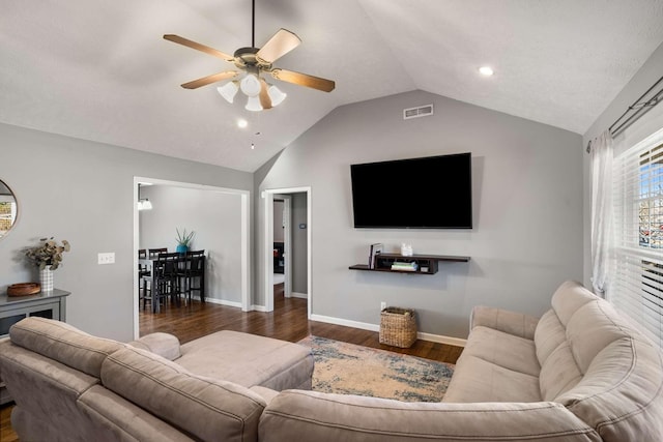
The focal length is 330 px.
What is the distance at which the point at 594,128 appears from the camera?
2.97 meters

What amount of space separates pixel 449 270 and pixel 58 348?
3.73m

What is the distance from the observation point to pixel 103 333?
3715mm

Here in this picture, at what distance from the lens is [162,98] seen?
3455 mm

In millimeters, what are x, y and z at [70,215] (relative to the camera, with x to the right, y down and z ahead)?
(-2773, -55, 3480)

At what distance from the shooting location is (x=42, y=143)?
3289 millimetres

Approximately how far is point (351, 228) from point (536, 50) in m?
3.02

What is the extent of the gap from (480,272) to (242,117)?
139 inches

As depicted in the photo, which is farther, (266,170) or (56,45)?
(266,170)

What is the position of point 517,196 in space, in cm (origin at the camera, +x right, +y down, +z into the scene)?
(210, -28, 370)

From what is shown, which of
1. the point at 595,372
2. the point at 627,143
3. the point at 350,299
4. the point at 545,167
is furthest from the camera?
the point at 350,299

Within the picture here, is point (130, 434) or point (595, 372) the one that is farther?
point (595, 372)

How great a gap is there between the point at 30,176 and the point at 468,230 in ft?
15.4

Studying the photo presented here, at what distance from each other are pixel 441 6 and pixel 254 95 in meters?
1.45

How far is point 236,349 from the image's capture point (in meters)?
2.48

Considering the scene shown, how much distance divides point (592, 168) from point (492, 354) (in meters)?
1.80

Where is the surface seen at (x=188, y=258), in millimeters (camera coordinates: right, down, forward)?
(-2671, 694, 6086)

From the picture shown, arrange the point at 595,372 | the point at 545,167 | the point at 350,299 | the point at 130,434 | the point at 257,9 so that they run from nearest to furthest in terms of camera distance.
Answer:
the point at 130,434 → the point at 595,372 → the point at 257,9 → the point at 545,167 → the point at 350,299

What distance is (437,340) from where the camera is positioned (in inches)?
161

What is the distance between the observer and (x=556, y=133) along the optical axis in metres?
3.49

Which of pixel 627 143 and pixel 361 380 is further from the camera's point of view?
pixel 361 380

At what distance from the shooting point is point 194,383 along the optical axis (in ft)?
3.67

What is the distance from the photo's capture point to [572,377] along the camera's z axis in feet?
5.11
